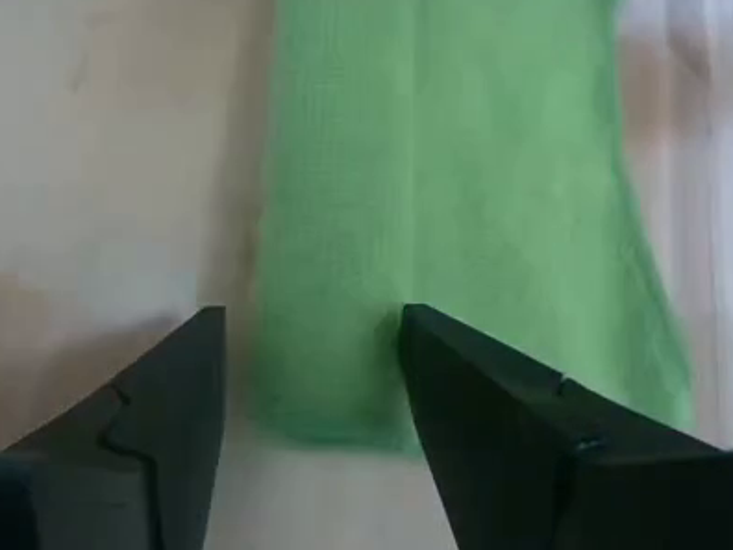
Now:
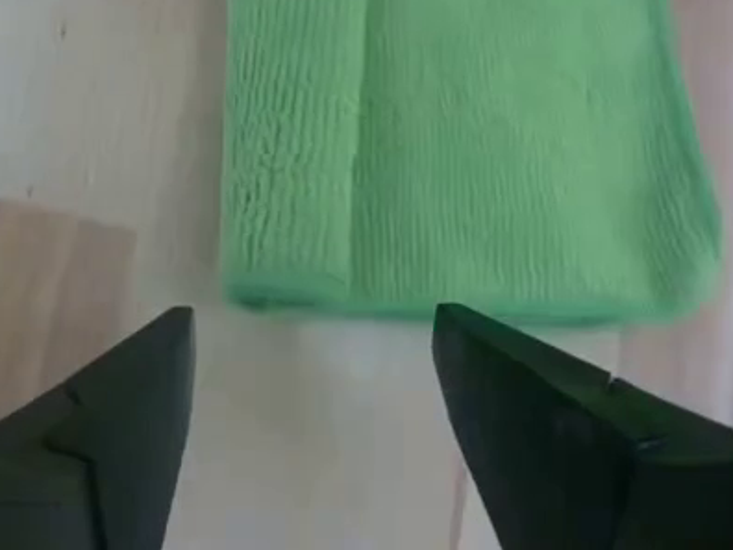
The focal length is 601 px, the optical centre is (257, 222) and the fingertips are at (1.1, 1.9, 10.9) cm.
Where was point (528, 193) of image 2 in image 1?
[534, 322]
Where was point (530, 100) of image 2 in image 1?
[530, 232]
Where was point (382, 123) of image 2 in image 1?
[421, 238]
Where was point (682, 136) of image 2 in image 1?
[646, 274]
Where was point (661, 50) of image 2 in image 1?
[622, 196]
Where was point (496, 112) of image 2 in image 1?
[506, 237]
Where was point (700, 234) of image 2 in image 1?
[674, 372]
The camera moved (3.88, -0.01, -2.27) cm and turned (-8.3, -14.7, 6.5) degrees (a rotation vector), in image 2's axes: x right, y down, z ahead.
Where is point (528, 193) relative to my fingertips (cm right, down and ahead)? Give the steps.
Same point in image 1: (534, 322)
Lens distortion: small
Without the rotation = (534, 322) rotated by (8.3, 14.7, -6.5) degrees = (753, 197)
Shift in x = 753 - 528 = 225 px
Pixels from centre = 753 - 257 = 496 px
Depth = (focal length · move right - pixels from centre · move ahead) / shift = (601 · 3.88 - 496 · (-2.27)) / 225 = (2331.88 - (-1125.92)) / 225 = 3457.8 / 225 = 15.4 cm
Right of the camera = (x - centre x) · depth / focal length = (528 - 257) · 15.4 / 601 = 6.9 cm
Down from the camera = (y - centre y) · depth / focal length = (193 - 222) · 15.4 / 601 = -0.7 cm
Offset = (right, down, depth) - fingertips = (6.9, -0.7, 15.4) - (1.1, 1.9, 10.9) = (5.8, -2.6, 4.5) cm
Would closing now pinch that exact spot? no
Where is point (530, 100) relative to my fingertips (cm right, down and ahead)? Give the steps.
Same point in image 1: (530, 232)
Lens distortion: small
Without the rotation = (530, 232) rotated by (8.3, 14.7, -6.5) degrees = (745, 91)
Shift in x = 745 - 530 = 215 px
Pixels from centre = 745 - 257 = 488 px
Depth = (focal length · move right - pixels from centre · move ahead) / shift = (601 · 3.88 - 488 · (-2.27)) / 215 = (2331.88 - (-1107.76)) / 215 = 3439.64 / 215 = 16.0 cm
Right of the camera = (x - centre x) · depth / focal length = (530 - 257) · 16.0 / 601 = 7.3 cm
Down from the camera = (y - centre y) · depth / focal length = (100 - 222) · 16.0 / 601 = -3.2 cm
Offset = (right, down, depth) - fingertips = (7.3, -3.2, 16.0) - (1.1, 1.9, 10.9) = (6.2, -5.1, 5.1) cm
Would closing now pinch that exact spot? no
